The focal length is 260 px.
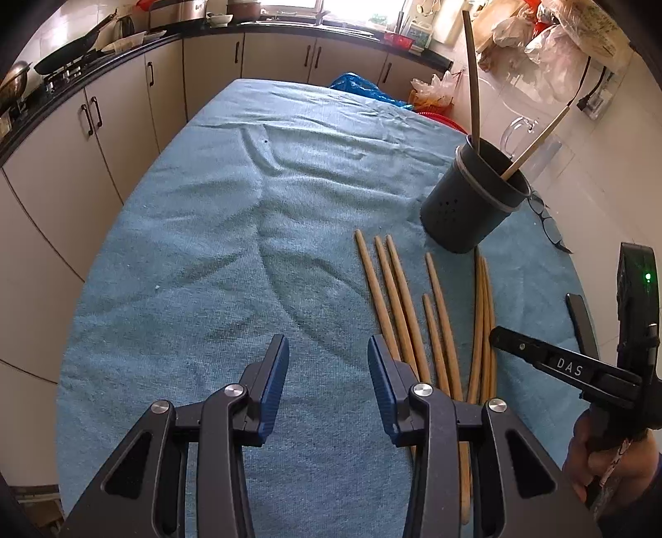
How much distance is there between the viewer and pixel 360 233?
216mm

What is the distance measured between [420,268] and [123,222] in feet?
0.897

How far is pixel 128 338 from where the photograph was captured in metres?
0.128

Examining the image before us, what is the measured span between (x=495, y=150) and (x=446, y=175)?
0.068m

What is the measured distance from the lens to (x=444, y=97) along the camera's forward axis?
0.870 m

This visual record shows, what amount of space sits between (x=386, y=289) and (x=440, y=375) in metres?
0.079

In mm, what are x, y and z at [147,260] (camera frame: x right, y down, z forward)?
(-139, -12, 159)

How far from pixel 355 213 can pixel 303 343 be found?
0.131 meters

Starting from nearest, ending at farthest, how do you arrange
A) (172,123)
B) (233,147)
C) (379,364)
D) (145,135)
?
(379,364) < (233,147) < (145,135) < (172,123)

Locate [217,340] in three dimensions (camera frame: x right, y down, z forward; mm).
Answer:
(-71, 41, 148)

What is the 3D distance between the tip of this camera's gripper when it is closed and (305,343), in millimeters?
36

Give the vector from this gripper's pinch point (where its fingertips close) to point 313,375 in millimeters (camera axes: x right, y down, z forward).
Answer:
(-10, 28, 22)

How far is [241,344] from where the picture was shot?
0.150m

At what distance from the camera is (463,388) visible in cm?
16.7

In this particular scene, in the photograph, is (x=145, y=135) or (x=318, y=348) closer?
(x=318, y=348)

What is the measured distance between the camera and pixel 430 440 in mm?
55

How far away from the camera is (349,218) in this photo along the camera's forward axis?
0.227m

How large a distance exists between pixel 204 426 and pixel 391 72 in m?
1.476

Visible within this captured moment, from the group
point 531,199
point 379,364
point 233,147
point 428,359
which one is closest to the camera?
point 379,364

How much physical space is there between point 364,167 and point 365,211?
0.252 feet

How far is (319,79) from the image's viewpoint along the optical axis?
1.033 meters

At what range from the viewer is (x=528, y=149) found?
0.172 m

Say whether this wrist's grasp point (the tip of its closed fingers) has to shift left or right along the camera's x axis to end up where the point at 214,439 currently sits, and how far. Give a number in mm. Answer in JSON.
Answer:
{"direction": "left", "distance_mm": 31}

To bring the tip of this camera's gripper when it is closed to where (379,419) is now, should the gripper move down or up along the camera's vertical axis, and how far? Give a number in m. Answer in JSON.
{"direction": "down", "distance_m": 0.059}

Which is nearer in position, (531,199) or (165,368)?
(165,368)

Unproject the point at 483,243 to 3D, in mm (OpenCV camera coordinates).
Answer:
(186, -39, 265)

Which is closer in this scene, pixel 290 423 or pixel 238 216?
pixel 290 423
